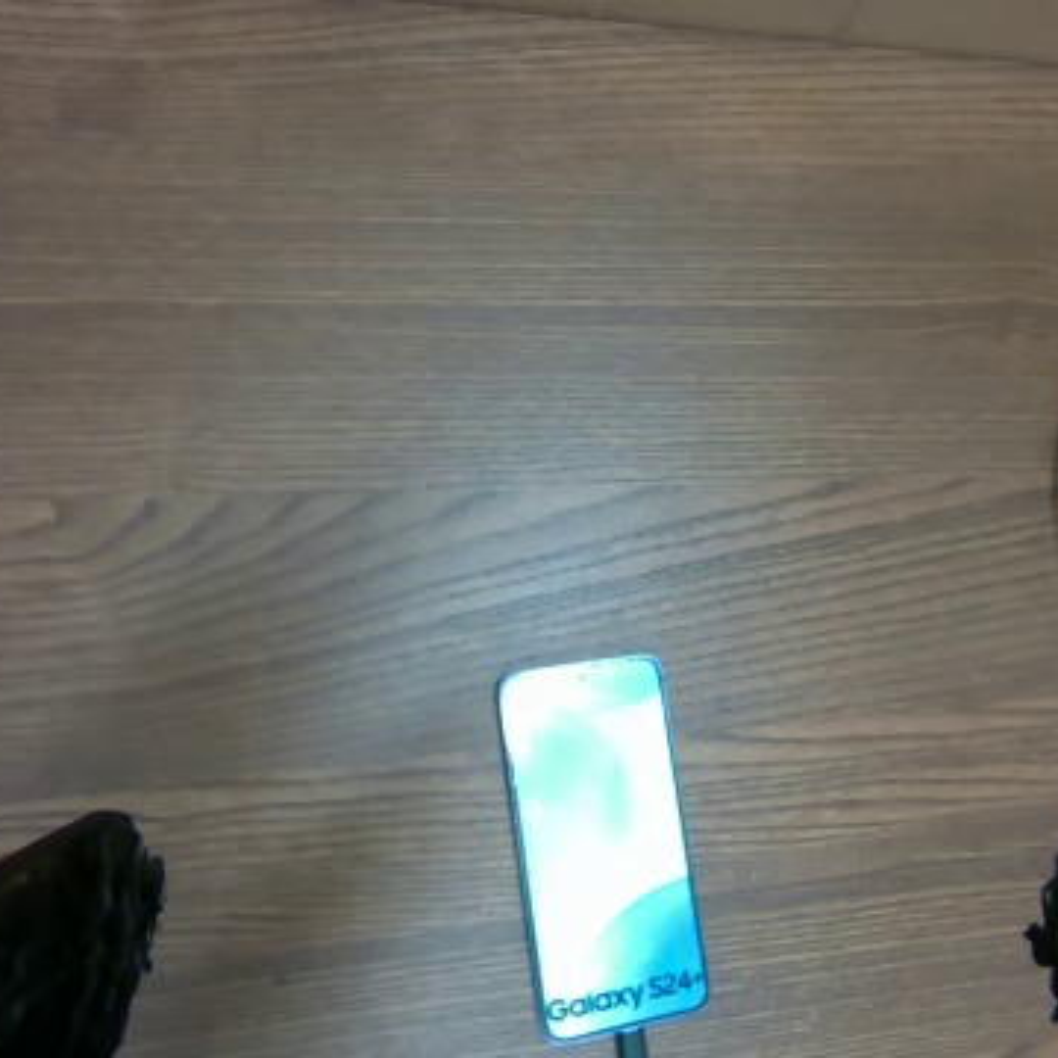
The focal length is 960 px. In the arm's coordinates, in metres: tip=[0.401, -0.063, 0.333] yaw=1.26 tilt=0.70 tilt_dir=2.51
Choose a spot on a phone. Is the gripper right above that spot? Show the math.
Phone: at (618, 944)
Going straight down, the gripper lands at: (413, 761)
Offset right in the image ≈ 0.090 m
Offset up in the image ≈ -0.077 m
Image right, in the arm's axes = (cos(yaw), sin(yaw)) = (cos(1.26), sin(1.26)) = (0.306, 0.952)
Image up, in the arm's axes = (-sin(yaw), cos(yaw)) = (-0.952, 0.306)
Move = offset right * image right + offset up * image up = 0.090 * (0.306, 0.952) + (-0.077) * (-0.952, 0.306) = (0.101, 0.062) m
Target = tip + move = (0.401, -0.063) + (0.101, 0.062) = (0.502, -0.001) m
Distance to move = sqrt(0.101^2 + 0.062^2) = 0.119 m
Lined up (within 0.02 m)? 0.119 >= 0.02, so no
